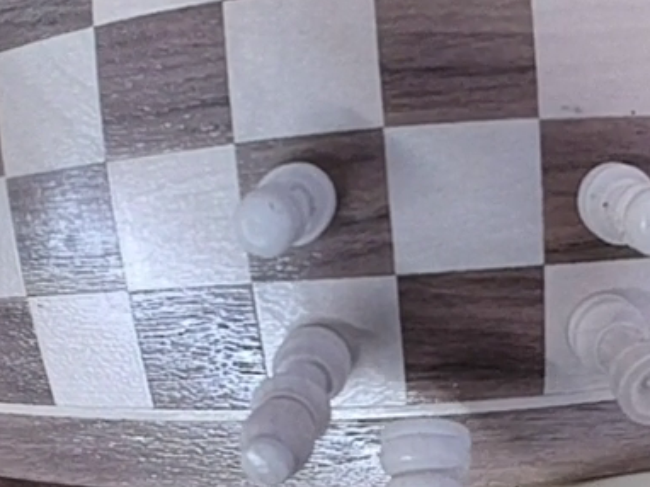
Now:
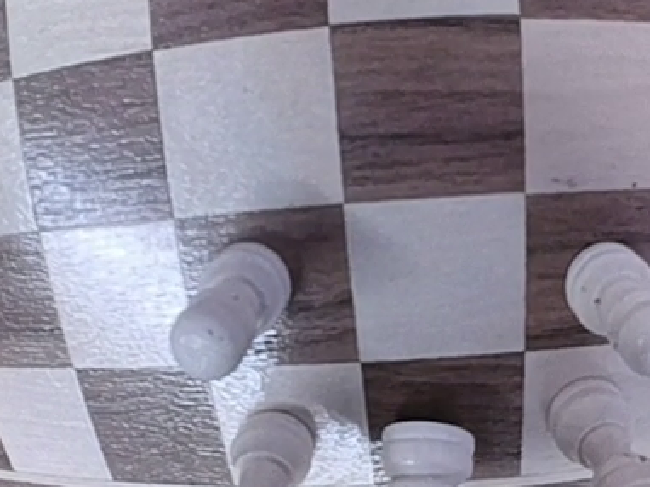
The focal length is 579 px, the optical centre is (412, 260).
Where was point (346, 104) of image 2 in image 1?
[386, 43]
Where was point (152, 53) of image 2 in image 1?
[221, 3]
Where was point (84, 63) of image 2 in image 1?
[160, 12]
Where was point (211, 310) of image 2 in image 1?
[272, 191]
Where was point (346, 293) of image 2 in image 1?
[384, 208]
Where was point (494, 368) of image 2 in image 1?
[516, 281]
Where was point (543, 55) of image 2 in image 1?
[549, 3]
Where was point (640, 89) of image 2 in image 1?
[632, 31]
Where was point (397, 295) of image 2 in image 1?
[429, 210]
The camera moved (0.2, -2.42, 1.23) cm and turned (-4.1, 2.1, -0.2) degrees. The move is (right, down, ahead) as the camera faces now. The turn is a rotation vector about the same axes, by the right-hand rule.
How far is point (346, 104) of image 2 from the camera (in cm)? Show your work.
Same point in image 1: (386, 43)
Lens distortion: too large to triangulate
Depth by eye ≈ 9.1 cm
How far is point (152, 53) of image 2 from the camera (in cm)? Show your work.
Same point in image 1: (221, 3)
Lens distortion: too large to triangulate
Depth by eye ≈ 8.7 cm
